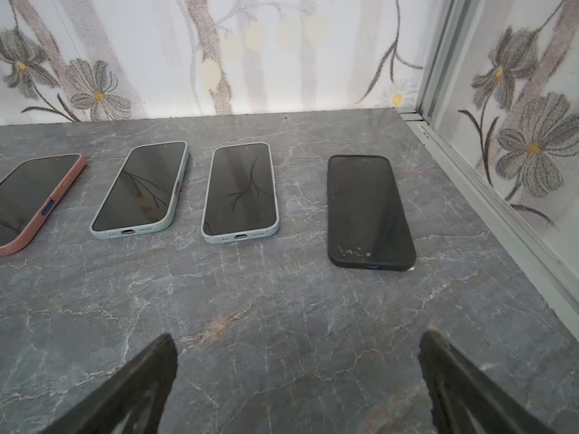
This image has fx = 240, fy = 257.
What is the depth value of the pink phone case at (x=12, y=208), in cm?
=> 26.5 centimetres
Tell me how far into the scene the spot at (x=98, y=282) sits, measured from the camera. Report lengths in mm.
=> 211 millimetres
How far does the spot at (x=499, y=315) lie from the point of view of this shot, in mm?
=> 178 millimetres
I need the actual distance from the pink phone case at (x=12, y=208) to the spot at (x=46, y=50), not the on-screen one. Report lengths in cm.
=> 29.7 centimetres
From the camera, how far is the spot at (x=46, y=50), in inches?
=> 15.8 inches
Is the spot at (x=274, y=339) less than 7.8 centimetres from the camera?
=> no
